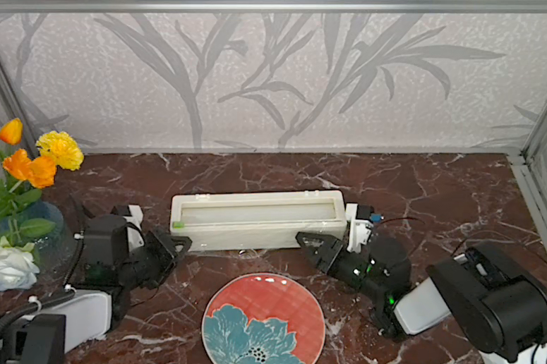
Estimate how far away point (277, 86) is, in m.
1.136
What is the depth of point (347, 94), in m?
1.155
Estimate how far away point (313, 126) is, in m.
1.223
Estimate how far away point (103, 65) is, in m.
1.084
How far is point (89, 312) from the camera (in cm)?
64.0
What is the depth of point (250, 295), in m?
0.980
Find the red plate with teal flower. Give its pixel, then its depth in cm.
(261, 331), 93.4 cm
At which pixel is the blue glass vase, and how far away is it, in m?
(41, 226), 0.804 m
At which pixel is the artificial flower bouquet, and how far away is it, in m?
(11, 266), 0.710 m
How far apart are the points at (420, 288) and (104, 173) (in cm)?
76.9
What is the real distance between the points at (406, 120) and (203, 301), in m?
0.632
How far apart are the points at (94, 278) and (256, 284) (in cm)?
33.7
